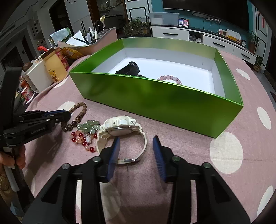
Seen from the camera, the green box at (x=155, y=100) lies at a depth of 5 inches.
The picture puts the black watch at (x=131, y=68) at a depth of 8 inches.
From the look of it, the cream watch at (x=120, y=126) is 5 inches from the camera.
In terms of distance to the camera, between the surface at (x=64, y=128) and the surface at (x=172, y=23) the larger belongs to the surface at (x=172, y=23).
From the look of it, the surface at (x=167, y=126) is 6 inches from the camera.
